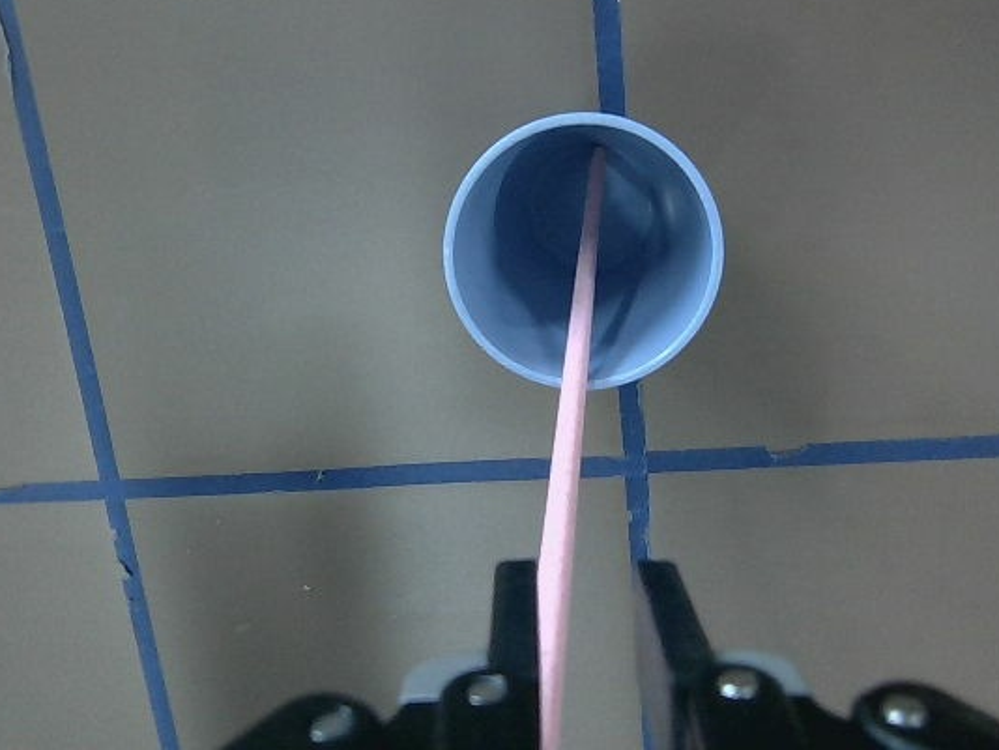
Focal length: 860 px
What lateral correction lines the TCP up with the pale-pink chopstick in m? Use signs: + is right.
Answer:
-0.005
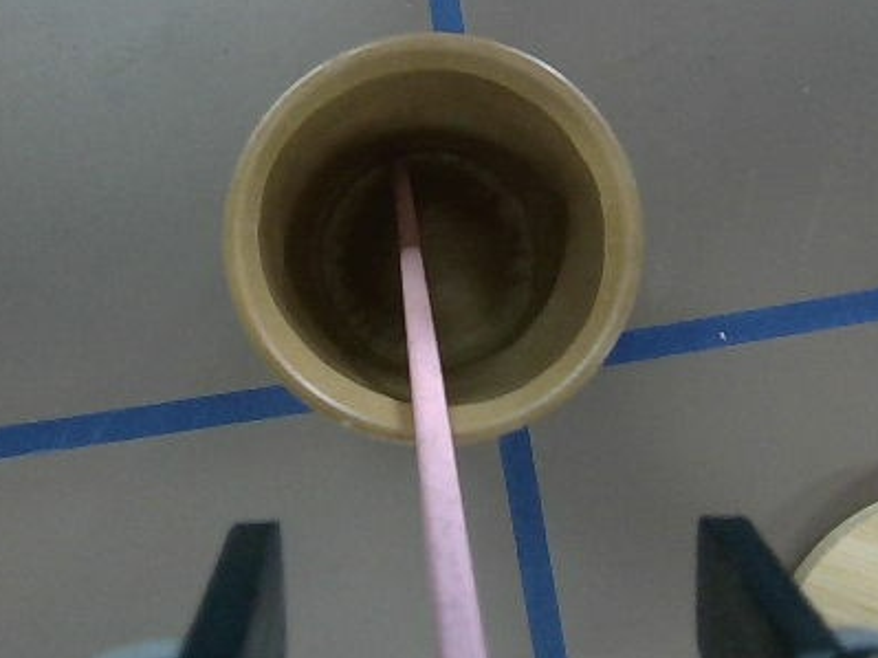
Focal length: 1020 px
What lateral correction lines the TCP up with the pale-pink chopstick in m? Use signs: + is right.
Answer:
-0.005
